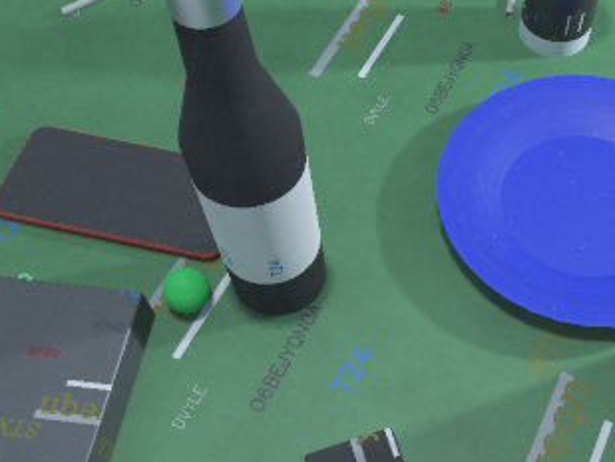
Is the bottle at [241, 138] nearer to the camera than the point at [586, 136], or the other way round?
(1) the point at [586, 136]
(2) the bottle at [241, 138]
2
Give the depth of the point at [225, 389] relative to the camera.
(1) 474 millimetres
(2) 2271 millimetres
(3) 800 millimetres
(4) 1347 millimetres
1
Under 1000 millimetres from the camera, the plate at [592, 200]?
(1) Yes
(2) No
1
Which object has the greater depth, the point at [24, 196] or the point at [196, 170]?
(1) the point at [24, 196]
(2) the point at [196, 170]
1
